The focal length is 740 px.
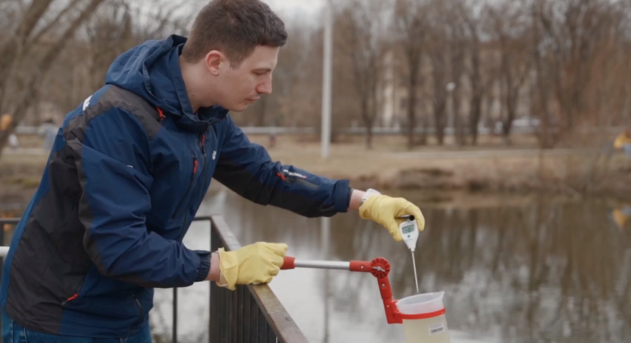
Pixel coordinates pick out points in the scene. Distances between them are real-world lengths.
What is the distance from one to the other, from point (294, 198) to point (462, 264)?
7.64m

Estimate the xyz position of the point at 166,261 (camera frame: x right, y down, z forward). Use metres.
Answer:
(-0.38, 0.23, 1.91)

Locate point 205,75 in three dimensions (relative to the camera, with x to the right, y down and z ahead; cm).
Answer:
(-30, -27, 205)

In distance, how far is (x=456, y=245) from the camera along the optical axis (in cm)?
1134

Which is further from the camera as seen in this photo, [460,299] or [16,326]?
[460,299]

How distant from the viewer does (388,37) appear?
112 ft

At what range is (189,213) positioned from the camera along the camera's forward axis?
7.42 ft

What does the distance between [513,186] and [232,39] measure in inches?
701

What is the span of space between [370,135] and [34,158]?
637 inches

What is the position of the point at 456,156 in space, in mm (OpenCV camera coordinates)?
(4958, -533, 25993)

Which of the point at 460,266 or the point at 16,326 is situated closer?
the point at 16,326

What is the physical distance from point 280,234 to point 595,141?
996 centimetres

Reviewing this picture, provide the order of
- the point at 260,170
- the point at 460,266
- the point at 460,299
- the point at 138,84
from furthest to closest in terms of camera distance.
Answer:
the point at 460,266 → the point at 460,299 → the point at 260,170 → the point at 138,84

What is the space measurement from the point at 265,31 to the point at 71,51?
593 inches

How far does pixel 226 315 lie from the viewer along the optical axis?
3098mm

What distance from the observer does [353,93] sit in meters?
36.2

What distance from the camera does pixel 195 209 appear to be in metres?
2.32

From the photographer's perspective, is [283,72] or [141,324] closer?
[141,324]

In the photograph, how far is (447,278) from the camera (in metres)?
9.09

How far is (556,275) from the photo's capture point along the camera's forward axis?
9443 mm

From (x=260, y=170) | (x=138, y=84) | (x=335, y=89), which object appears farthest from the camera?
(x=335, y=89)

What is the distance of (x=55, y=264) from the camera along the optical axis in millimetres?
1968

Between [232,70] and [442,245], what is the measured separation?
31.6ft
